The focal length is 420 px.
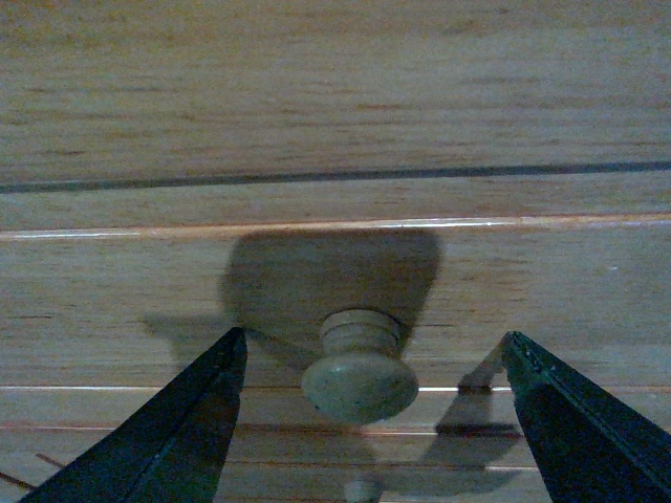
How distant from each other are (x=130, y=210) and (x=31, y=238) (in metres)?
0.023

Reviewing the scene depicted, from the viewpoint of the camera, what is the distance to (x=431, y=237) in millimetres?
74

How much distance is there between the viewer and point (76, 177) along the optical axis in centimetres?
6.9

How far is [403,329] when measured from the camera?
0.093 m

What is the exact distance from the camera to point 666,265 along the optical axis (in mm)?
77

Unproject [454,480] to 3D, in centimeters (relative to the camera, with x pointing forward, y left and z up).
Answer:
(17.2, -4.9, -9.2)

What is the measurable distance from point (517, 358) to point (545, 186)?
0.043 metres

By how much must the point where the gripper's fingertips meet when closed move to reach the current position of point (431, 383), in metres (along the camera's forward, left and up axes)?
(0.012, -0.017, -0.013)

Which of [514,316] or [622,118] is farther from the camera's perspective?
[514,316]

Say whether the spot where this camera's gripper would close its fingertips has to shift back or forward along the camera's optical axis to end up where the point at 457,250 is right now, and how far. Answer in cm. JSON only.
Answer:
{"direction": "back", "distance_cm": 2.6}

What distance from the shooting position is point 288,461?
16.5 centimetres

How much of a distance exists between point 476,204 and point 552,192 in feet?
0.039

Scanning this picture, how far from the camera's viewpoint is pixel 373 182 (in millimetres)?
66

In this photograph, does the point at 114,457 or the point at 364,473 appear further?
the point at 364,473

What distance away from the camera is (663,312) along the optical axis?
8.8cm

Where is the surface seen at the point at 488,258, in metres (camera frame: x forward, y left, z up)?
(0.077, -0.028, 0.000)

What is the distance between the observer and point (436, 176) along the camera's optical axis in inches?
2.56

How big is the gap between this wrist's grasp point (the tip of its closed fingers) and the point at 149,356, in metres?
0.057

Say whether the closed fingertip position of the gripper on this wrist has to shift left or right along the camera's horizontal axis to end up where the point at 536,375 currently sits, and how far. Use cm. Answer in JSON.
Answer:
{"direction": "right", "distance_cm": 3.2}

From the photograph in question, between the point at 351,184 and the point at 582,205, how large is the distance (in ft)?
0.125

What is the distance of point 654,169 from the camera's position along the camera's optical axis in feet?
0.207

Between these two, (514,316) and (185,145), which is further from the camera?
(514,316)

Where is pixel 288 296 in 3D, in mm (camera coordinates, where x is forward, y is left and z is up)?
(86, 10, -8)

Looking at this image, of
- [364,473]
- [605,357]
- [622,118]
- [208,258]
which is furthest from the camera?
[364,473]

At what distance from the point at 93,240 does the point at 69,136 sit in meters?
0.020

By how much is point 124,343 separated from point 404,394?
69mm

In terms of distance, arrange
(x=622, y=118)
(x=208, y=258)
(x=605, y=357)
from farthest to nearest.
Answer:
(x=605, y=357), (x=208, y=258), (x=622, y=118)
